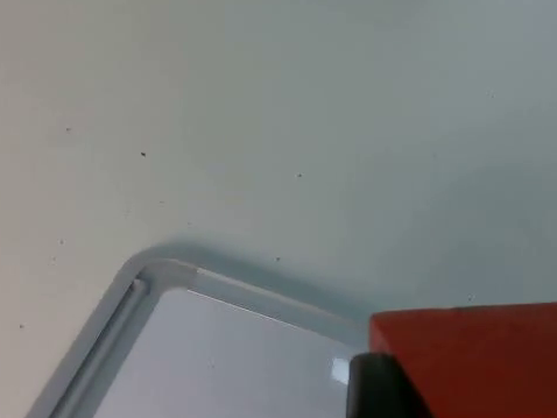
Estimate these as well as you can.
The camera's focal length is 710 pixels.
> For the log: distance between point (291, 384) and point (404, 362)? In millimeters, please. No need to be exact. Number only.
132
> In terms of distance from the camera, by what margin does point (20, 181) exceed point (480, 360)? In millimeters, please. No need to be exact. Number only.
186
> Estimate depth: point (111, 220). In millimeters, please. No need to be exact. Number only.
291
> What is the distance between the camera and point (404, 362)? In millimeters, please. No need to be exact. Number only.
114
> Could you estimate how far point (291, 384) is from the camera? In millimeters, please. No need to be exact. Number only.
240
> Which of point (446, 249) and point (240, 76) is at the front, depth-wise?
point (446, 249)
